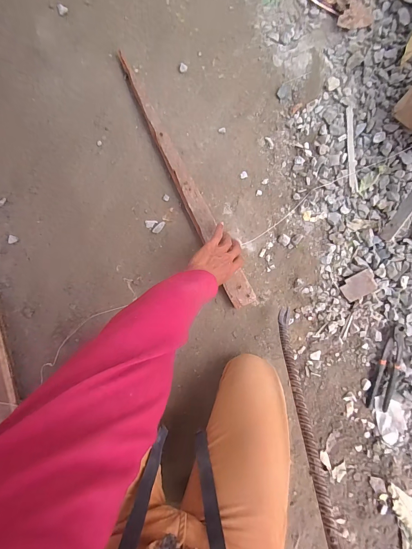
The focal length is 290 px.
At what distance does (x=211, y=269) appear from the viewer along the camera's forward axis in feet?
1.85

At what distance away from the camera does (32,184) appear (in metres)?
0.66

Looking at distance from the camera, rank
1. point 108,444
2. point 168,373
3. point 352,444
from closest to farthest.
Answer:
point 108,444 < point 168,373 < point 352,444

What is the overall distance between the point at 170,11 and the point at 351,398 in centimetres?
100.6

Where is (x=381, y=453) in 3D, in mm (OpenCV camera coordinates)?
(441, 450, 729)

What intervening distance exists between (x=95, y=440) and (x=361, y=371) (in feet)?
2.37

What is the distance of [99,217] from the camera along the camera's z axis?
665mm

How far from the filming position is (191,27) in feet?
2.16

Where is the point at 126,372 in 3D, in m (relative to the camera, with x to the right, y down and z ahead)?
(-0.061, 0.076, 0.223)

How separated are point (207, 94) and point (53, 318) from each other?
2.063ft

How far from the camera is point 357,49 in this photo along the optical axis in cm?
66.0

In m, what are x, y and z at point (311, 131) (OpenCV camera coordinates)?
(0.246, -0.334, 0.678)

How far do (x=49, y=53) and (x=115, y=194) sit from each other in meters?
0.34

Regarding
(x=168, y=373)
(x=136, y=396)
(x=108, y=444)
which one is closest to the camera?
(x=108, y=444)

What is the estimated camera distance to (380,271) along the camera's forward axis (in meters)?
0.68

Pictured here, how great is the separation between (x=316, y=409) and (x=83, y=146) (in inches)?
32.97

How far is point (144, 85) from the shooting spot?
0.65 meters

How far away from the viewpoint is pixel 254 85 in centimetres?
67.4

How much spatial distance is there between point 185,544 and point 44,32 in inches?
39.14

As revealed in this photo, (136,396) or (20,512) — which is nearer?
(20,512)

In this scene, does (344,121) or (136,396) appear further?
(344,121)

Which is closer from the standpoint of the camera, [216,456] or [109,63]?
[216,456]

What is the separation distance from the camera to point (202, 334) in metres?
0.70
